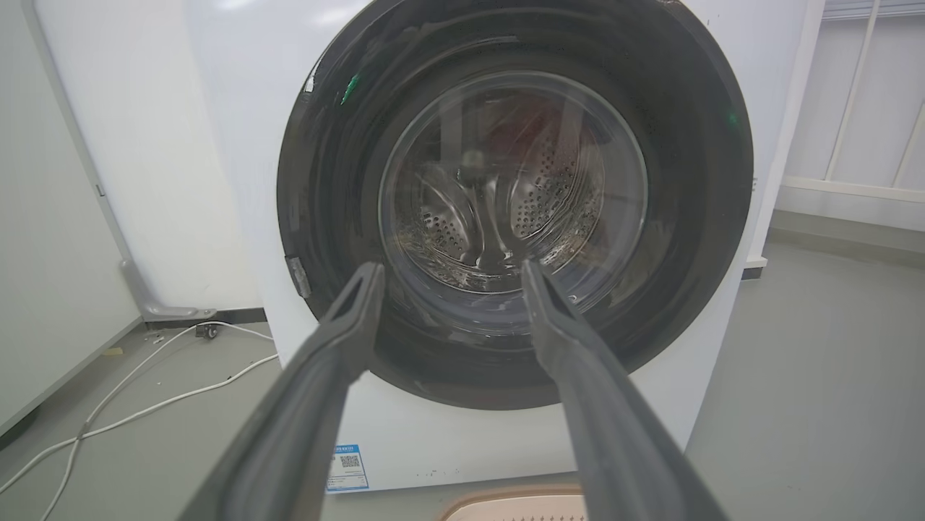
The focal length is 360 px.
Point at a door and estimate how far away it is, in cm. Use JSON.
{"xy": [694, 218], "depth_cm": 38.1}
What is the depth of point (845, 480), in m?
0.558
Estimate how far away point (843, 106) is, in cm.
124.4
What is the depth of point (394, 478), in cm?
57.2
